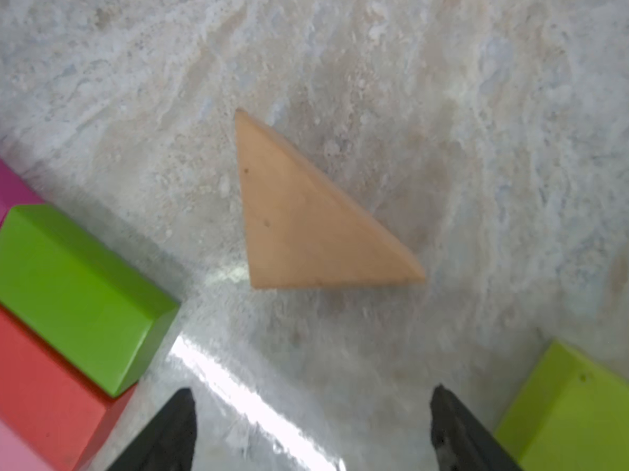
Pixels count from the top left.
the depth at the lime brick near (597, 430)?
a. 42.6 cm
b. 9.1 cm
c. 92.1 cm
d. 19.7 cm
b. 9.1 cm
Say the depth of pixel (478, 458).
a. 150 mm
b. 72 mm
b. 72 mm
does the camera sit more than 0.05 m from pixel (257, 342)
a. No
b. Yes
b. Yes
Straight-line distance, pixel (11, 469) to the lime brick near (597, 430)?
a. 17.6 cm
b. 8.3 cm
a. 17.6 cm
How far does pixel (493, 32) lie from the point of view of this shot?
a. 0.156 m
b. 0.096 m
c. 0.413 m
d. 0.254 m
b. 0.096 m
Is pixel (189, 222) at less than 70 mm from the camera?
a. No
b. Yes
a. No
